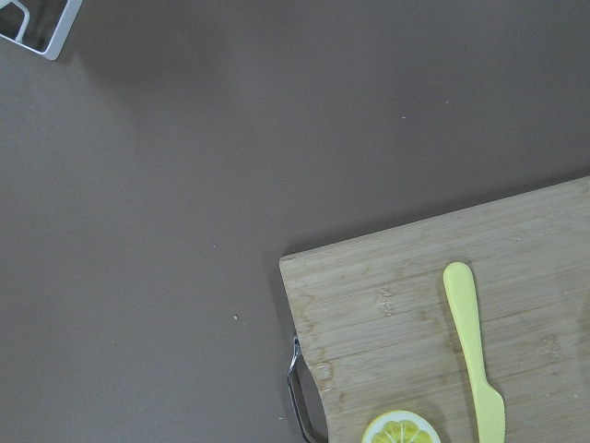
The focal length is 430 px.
Q: Would pixel (279, 104) be more than 0.1 m from the camera in this shot?
A: yes
Q: Would pixel (289, 406) be more than 0.5 m from the camera in this shot?
A: no
Q: Would pixel (19, 89) be more than 0.82 m from the camera in this shot?
A: no
Q: Would pixel (323, 151) be more than 0.2 m from the camera in this shot?
A: yes
